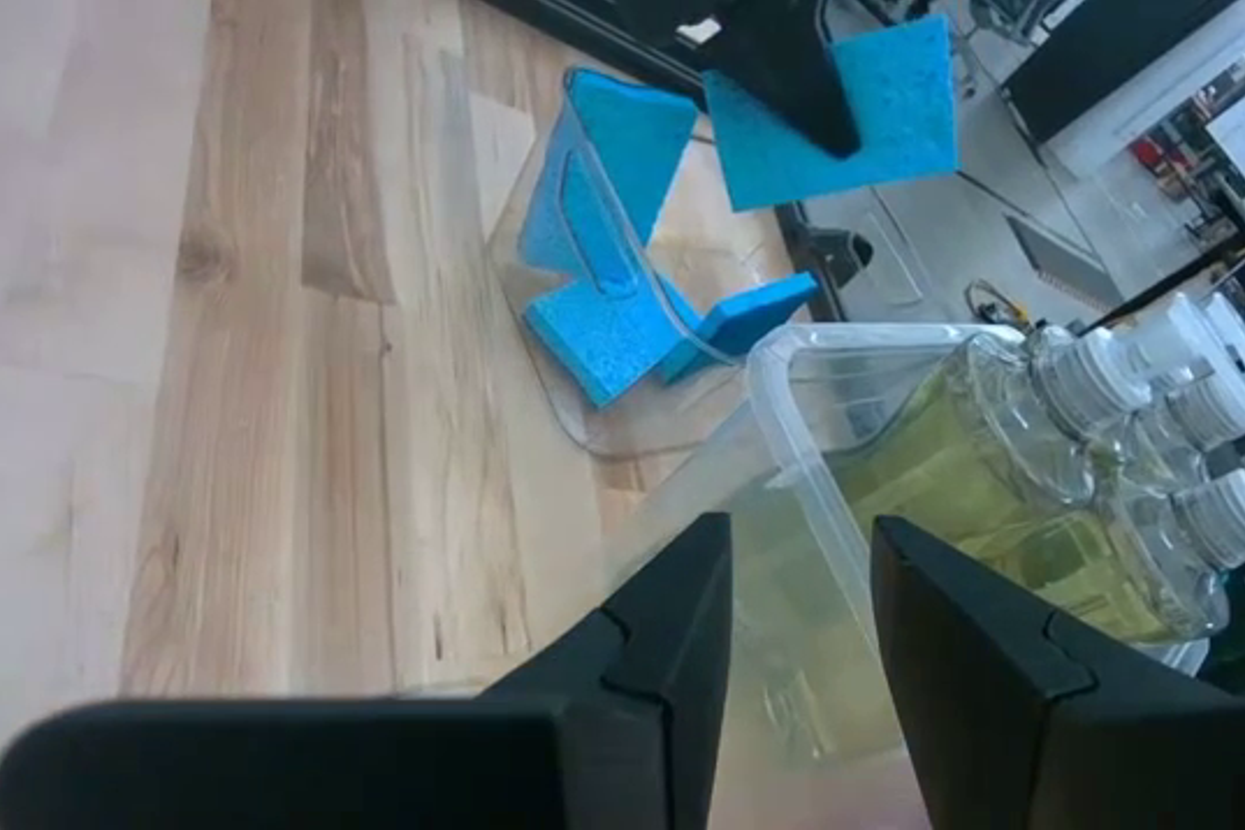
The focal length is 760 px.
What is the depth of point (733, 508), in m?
0.28
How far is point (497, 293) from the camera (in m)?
0.39
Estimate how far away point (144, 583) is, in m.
0.23
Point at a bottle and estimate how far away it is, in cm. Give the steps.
Location: (1130, 559)
Edges: (1154, 492), (1178, 641)
Span in the image = √((1178 - 1154)² + (641 - 492)²) = 151 px
Real span ≈ 5.2 cm
Depth = focal length · real span / span in the image = 760 · 5.2 / 151 = 26.2 cm
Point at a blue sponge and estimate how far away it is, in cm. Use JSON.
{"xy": [773, 168], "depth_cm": 28.5}
